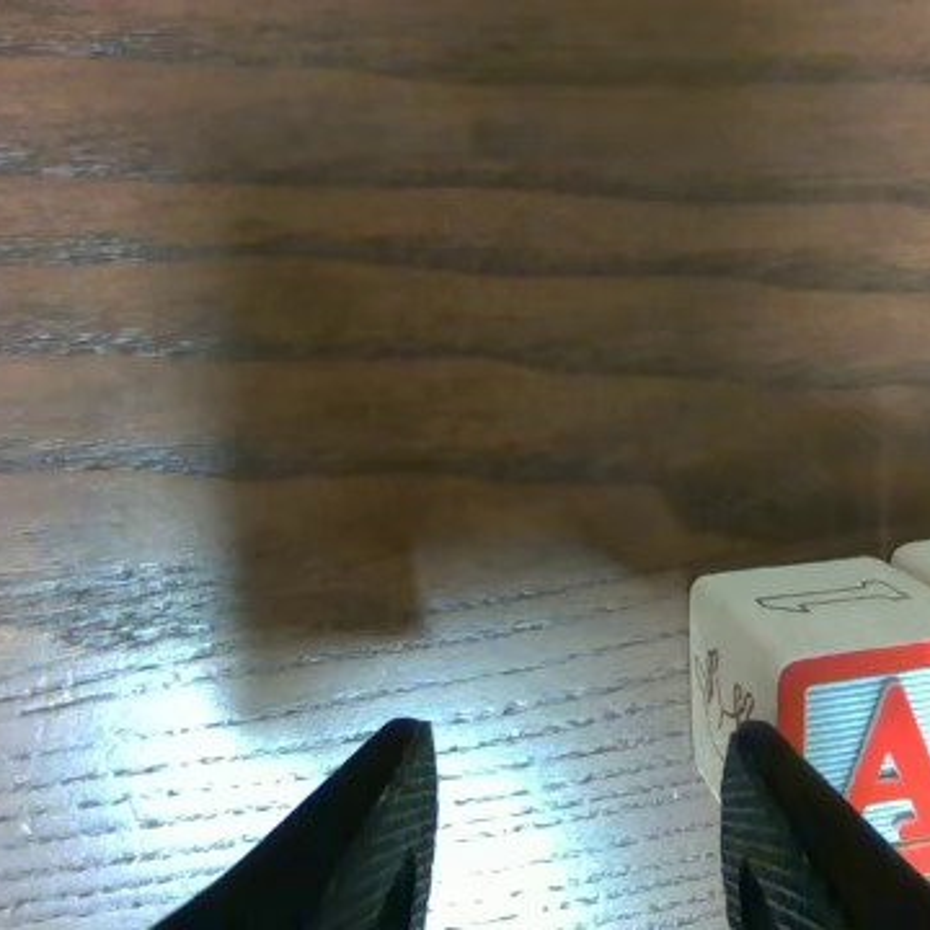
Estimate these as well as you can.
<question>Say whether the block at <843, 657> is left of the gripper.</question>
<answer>No</answer>
